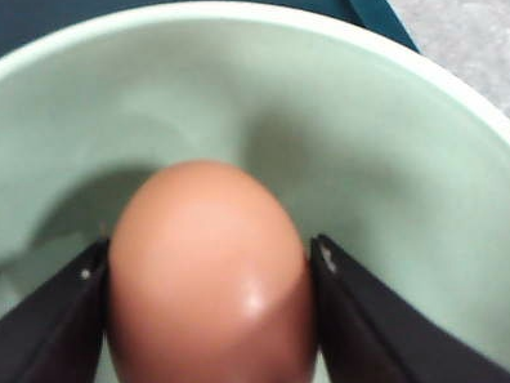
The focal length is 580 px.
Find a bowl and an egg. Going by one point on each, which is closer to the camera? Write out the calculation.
Bowl: at (384, 155), depth: about 11.9 cm
Egg: at (213, 342), depth: about 9.7 cm
Compare the depths: 9.7 < 11.9
Answer: egg
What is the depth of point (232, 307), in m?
0.098
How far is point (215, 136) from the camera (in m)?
0.131
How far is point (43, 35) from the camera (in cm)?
15.8
